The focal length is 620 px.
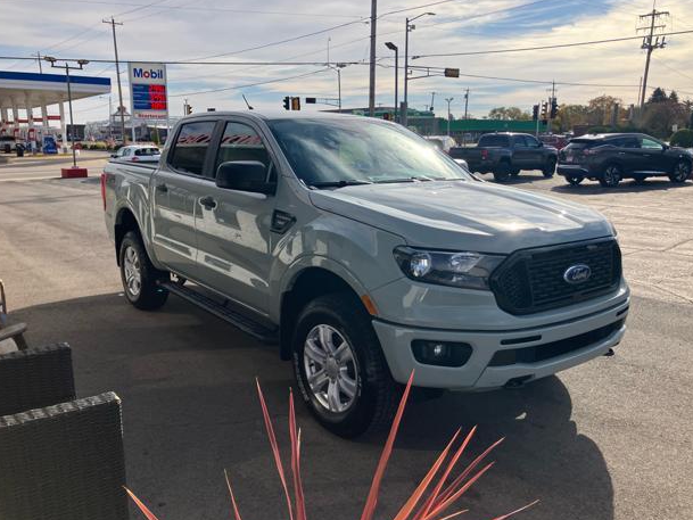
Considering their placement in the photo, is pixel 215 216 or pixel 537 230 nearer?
pixel 537 230

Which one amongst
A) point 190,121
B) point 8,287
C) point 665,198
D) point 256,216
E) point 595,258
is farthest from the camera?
point 665,198

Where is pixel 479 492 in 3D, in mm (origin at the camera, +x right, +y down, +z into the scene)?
(693, 1209, 3226)

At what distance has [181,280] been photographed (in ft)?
20.2

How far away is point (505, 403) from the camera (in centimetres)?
435

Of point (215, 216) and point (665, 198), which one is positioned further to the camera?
point (665, 198)

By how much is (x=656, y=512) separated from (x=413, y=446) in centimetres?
131

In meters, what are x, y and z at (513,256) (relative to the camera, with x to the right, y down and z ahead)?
(0.87, -0.02, 3.21)

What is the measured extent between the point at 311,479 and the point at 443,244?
1442 millimetres

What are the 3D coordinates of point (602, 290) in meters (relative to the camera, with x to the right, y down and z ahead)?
(1.54, 0.18, 3.71)

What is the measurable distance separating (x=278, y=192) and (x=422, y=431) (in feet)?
5.91

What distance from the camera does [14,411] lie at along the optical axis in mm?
2608

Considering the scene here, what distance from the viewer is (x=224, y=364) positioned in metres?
5.03

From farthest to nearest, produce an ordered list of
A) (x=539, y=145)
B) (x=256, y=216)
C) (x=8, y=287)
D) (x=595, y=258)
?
(x=539, y=145) → (x=8, y=287) → (x=256, y=216) → (x=595, y=258)

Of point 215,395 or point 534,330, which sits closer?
point 534,330

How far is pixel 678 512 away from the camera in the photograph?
3.03 m

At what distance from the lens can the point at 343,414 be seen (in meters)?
3.65

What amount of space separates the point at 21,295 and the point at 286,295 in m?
4.68

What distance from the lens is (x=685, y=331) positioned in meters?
5.82

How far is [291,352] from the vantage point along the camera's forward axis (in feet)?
13.5

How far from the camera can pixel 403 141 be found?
16.6 ft

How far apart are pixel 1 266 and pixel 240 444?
6867 millimetres

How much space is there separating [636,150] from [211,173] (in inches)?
775
